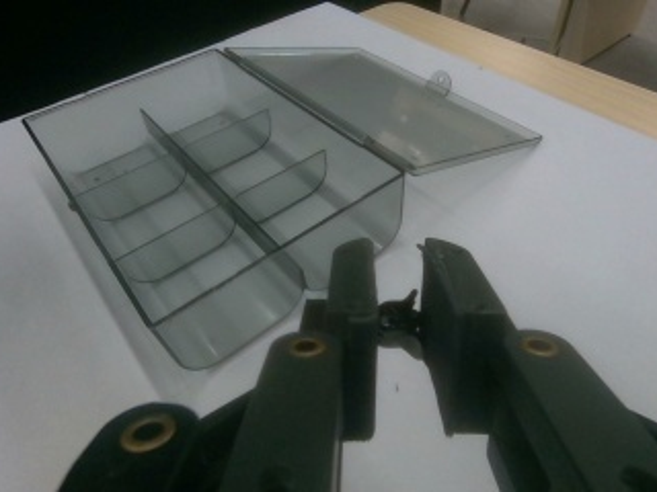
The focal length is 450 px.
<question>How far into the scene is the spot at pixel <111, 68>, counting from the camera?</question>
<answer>42.9 centimeters.</answer>
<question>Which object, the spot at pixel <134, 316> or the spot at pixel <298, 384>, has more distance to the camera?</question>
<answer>The spot at pixel <134, 316>.</answer>
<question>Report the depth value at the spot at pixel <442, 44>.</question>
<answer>42.4 centimeters.</answer>
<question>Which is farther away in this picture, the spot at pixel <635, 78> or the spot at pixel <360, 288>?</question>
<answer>The spot at pixel <635, 78>.</answer>
